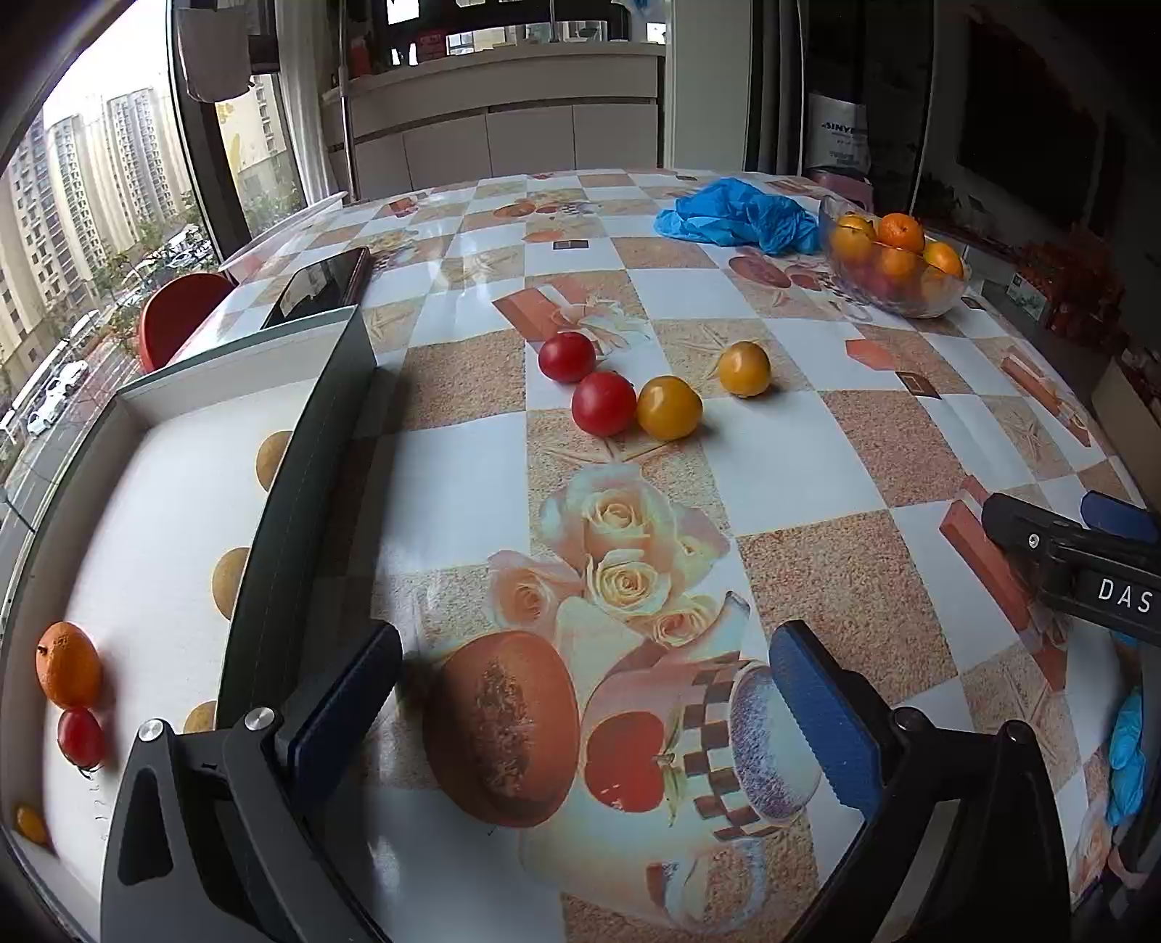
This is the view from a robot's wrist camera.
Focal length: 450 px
[request] The small red tomato at (602, 397) width? Use a full sentence.
[reply] The estimated width of the small red tomato at (602, 397) is 0.02 m.
[request] Distance of the small red tomato at (602, 397) from the lens? Use a full sentence.
[reply] The small red tomato at (602, 397) lies at roughly 0.15 m from the camera.
